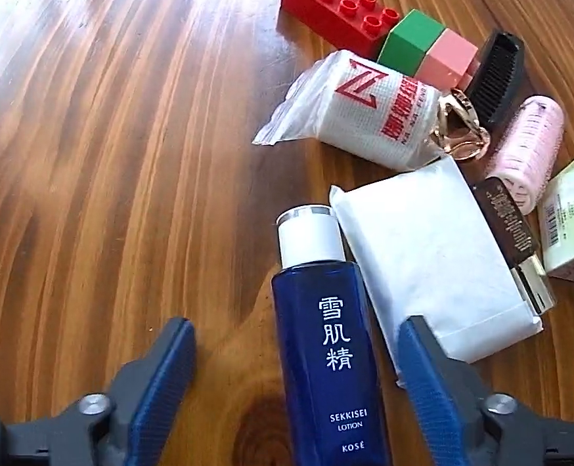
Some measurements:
### What's the camera depth reading for the spot at pixel column 175, row 222 in cm?
14.2 centimeters or so.

### What's the camera depth reading for the spot at pixel column 192, row 249 in cm?
13.9 centimeters or so.

### What's the camera depth reading for the spot at pixel column 144, row 58 in cm?
17.3 centimeters or so.

### What's the camera depth reading for the spot at pixel column 203, row 163 in cm?
15.4 centimeters or so.

### What's the camera depth reading for the spot at pixel column 553, row 212 in cm?
15.5 centimeters or so.

